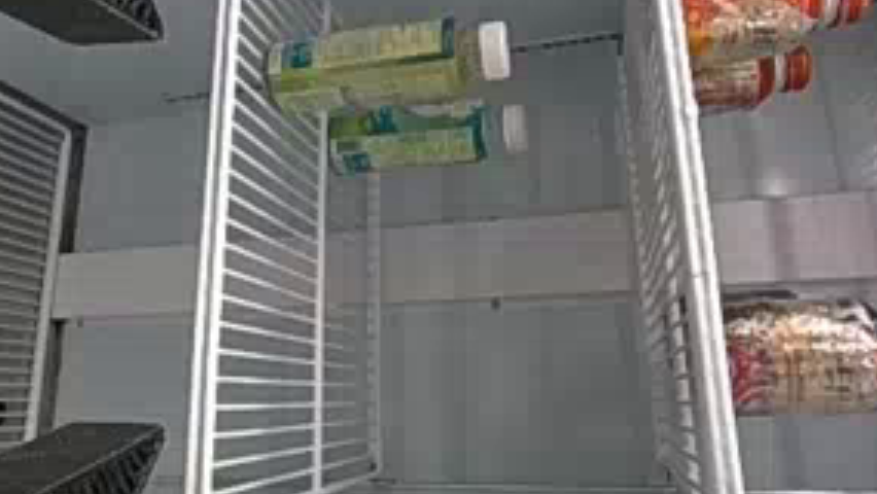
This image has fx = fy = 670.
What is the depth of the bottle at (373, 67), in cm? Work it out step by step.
Actual size ≈ 17.4 cm
Edge pixels: (271, 79), (507, 53)
Size in pixels = √((507 − 271)² + (79 − 53)²) = 237 px
Distance = focal length × actual size ÷ size in pixels = 670 × 17.4 ÷ 237 = 49.2 cm
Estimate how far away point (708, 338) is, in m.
0.329
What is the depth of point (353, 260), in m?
0.753
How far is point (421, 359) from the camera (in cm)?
73.4
